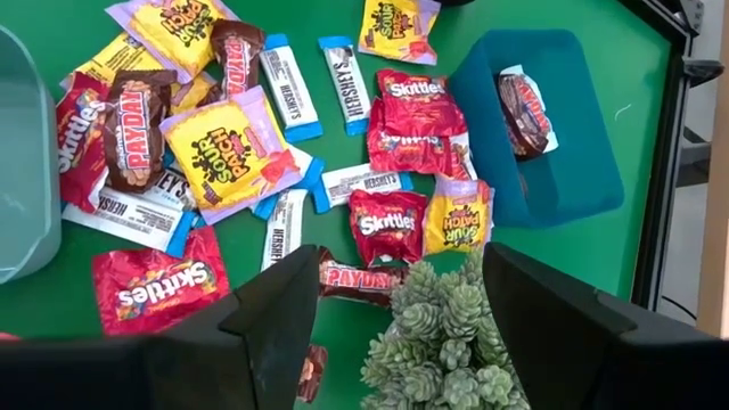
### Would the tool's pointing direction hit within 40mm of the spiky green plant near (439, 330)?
no

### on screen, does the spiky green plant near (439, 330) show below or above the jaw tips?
below

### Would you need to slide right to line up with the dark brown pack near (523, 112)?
yes

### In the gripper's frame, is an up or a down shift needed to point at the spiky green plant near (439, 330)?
down

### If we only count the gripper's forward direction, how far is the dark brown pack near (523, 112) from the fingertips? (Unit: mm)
285mm

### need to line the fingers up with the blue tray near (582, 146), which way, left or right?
right

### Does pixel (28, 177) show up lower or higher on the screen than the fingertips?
higher

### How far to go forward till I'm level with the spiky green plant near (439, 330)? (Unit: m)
0.092m

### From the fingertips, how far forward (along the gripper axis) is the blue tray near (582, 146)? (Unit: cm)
28.6cm

